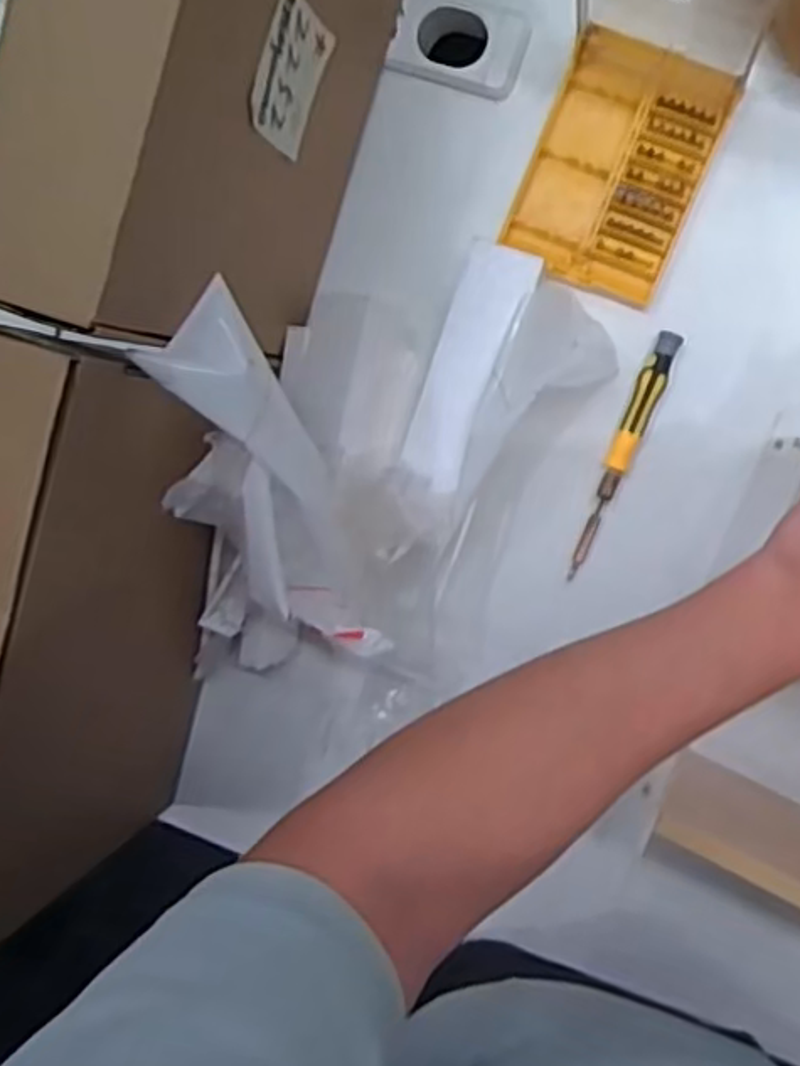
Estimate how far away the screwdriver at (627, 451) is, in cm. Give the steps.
Edge pixels: (672, 332), (571, 581)
Physical span parallel to the image plane: about 18.3 cm
Apparent span = sqrt((672 - 571)^2 + (581 - 332)^2) = 269 px
Focal length: about 970 px
Distance from the camera = focal length * physical span / apparent span = 970 * 18.3 / 269 = 66.0 cm
